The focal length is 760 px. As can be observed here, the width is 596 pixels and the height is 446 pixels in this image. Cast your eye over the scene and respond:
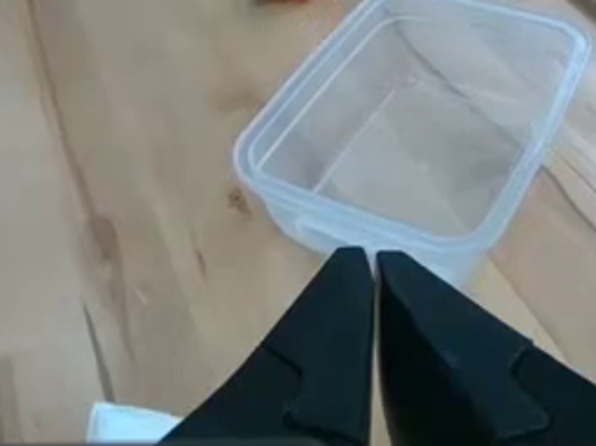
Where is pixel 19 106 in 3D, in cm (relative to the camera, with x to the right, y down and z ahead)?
(-16.4, -7.0, 44.9)

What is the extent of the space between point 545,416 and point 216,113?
38.2cm

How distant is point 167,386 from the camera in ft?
1.04

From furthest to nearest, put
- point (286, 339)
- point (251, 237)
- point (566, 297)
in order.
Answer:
point (251, 237) > point (566, 297) > point (286, 339)

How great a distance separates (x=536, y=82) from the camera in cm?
42.4

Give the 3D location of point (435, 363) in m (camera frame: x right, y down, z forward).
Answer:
(0.013, 0.013, 0.075)

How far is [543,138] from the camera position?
0.32 metres

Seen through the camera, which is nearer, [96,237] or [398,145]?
[96,237]

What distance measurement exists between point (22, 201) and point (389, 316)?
340 mm

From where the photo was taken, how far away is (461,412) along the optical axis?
0.227ft

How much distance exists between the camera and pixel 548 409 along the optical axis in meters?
0.06

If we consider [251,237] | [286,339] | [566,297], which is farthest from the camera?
[251,237]

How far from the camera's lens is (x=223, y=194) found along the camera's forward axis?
15.21 inches

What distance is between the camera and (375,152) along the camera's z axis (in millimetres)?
399

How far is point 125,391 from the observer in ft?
1.04

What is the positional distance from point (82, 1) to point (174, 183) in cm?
20.9

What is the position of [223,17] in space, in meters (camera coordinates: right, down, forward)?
(-0.050, -0.138, 0.499)

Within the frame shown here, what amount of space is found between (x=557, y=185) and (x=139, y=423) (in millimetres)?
228

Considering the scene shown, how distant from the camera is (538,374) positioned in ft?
0.23

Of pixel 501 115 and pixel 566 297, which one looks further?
pixel 501 115

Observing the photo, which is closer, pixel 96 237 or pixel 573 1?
pixel 96 237

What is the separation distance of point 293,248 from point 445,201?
7.8 cm

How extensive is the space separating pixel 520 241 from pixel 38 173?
0.819 feet
